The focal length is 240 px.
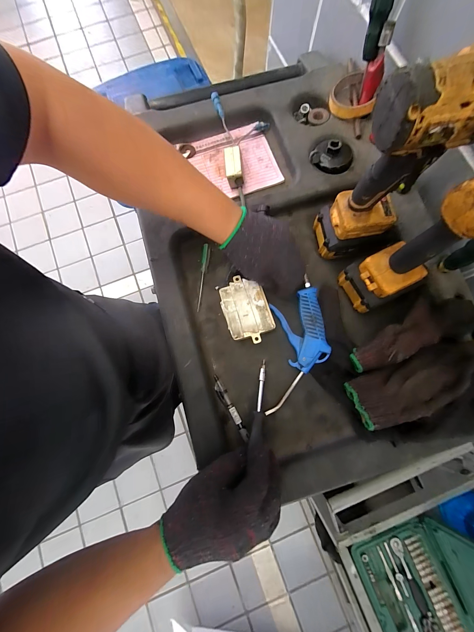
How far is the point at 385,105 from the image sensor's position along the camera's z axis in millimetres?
213

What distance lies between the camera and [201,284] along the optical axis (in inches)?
16.44

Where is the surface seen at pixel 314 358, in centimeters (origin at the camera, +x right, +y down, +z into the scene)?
(12.0, 6.5, 37.1)

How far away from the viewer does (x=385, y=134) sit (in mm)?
221

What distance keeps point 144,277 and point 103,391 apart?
48.58 inches

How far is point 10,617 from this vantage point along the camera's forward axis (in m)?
0.24

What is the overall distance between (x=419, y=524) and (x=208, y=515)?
1.856 ft

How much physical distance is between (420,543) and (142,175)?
86.2 centimetres

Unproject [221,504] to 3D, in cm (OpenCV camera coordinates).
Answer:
(-1.7, 20.4, 26.1)

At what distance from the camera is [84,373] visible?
10.80 inches

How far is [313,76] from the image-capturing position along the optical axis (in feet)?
1.57

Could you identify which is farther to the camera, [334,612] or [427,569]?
[334,612]

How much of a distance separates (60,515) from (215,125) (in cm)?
64.0

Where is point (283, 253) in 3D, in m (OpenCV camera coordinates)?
(0.062, -0.083, 0.317)

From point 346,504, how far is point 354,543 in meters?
0.10

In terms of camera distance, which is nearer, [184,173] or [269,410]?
[184,173]

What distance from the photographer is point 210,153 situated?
1.563ft

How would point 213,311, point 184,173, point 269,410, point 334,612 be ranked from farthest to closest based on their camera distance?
point 334,612 → point 213,311 → point 269,410 → point 184,173

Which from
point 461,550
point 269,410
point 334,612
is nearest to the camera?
point 269,410

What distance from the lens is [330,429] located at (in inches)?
14.60

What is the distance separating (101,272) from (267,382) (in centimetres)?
137.4

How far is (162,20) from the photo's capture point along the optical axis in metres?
1.84

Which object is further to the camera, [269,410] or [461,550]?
[461,550]
